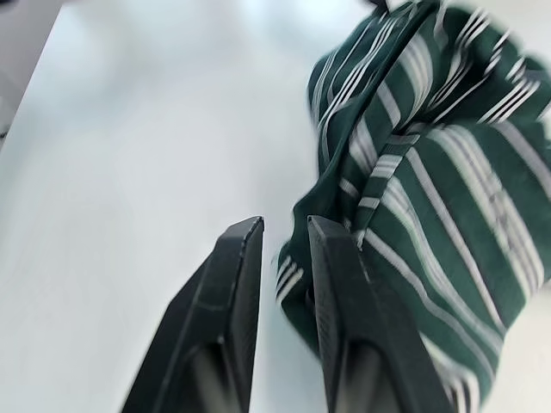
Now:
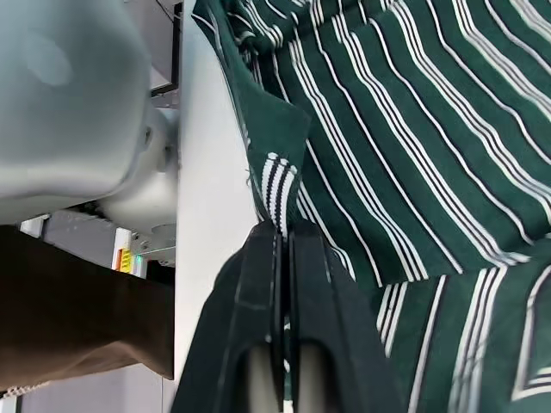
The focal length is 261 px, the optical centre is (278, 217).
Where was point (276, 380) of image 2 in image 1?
on the gripper
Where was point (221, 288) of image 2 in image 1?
on the gripper
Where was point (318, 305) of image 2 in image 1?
on the gripper
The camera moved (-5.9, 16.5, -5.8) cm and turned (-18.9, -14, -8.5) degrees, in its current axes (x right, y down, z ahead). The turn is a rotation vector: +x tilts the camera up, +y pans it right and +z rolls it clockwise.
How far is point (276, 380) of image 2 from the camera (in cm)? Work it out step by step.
In image 1: it moves with the camera, so can't triangulate
Estimated depth ~ 5.7 cm
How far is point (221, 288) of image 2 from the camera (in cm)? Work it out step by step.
In image 1: it moves with the camera, so can't triangulate
Estimated depth ~ 6.2 cm
